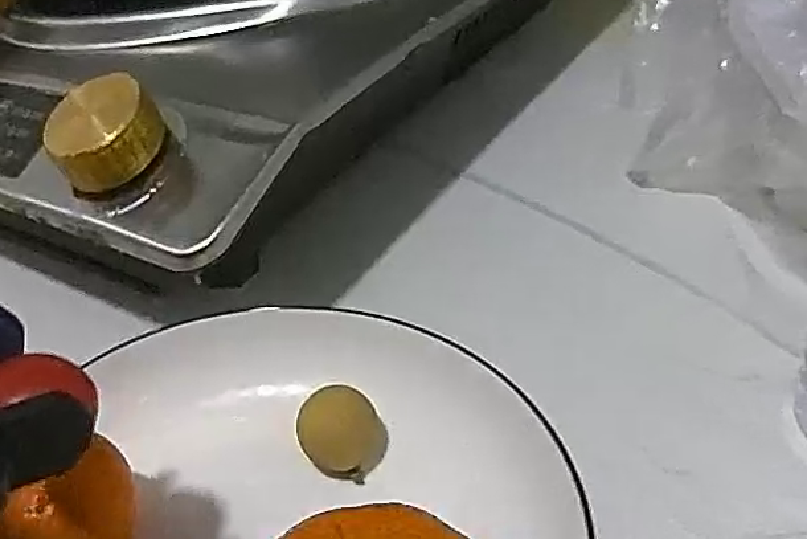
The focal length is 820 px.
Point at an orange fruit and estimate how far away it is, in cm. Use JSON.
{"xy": [81, 523], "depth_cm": 20.1}
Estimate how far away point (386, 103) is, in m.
0.35
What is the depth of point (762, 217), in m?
0.33
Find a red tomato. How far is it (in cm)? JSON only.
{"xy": [37, 384], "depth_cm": 16.1}
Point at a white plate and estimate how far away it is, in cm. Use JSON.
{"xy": [491, 384], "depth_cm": 23.2}
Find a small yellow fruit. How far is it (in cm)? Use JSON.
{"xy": [339, 431], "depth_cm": 23.2}
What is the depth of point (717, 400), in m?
0.26
